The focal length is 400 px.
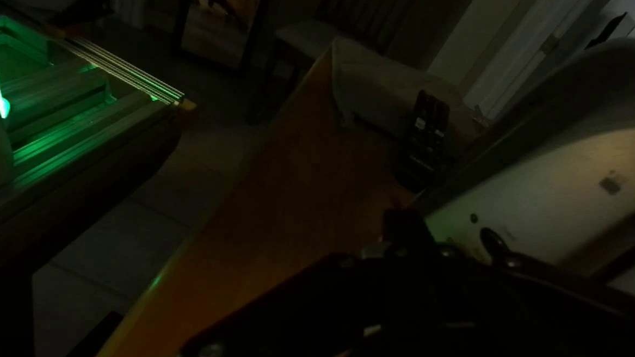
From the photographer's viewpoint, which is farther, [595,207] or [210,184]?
[210,184]

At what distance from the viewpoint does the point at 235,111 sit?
1843 mm

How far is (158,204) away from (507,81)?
1.532m

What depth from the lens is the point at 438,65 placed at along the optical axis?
1.935 m

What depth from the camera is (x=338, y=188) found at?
12.68 inches

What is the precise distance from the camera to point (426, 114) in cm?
43.9

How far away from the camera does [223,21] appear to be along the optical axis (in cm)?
259.8

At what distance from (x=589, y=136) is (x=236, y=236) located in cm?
18.6

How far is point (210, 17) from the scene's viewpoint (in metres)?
2.569

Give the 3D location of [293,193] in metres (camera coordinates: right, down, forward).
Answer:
(-0.017, 0.011, 0.295)

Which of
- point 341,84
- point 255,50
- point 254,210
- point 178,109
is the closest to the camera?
point 254,210

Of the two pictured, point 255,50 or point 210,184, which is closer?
point 210,184

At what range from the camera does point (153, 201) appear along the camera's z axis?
124.5 cm

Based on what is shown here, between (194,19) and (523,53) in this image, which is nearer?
(523,53)

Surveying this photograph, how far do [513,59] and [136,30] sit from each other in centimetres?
180.7

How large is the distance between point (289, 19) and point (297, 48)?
546mm

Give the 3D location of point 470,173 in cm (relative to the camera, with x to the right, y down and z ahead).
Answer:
(7.4, -0.2, 19.1)

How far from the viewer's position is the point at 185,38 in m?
2.207

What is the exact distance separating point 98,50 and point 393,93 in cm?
35.8

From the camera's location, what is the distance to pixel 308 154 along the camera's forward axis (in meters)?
0.341

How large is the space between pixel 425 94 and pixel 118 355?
41.2 cm

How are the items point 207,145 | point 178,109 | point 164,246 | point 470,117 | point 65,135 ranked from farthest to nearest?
point 207,145
point 164,246
point 470,117
point 178,109
point 65,135

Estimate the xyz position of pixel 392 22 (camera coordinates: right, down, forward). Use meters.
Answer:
(0.379, -0.788, 2.016)
